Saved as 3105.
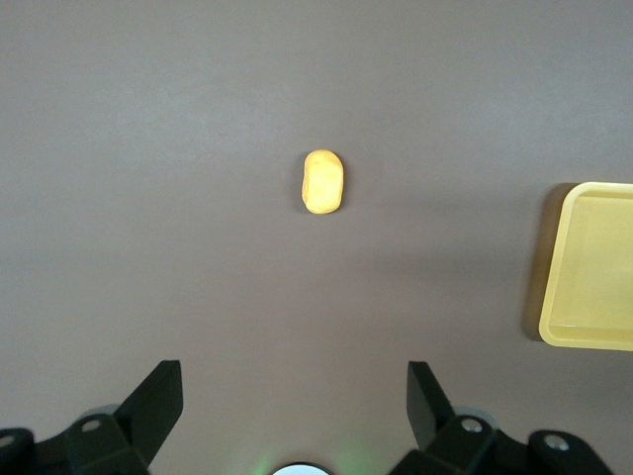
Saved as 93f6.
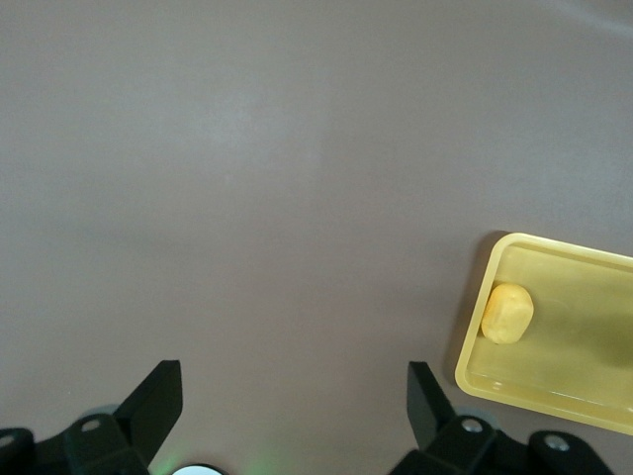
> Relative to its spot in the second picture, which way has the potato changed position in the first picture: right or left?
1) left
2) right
1)
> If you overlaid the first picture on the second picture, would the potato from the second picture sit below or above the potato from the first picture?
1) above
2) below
2)
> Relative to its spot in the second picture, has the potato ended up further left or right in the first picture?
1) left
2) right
1)
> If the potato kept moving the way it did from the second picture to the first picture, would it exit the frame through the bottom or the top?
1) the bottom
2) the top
2)
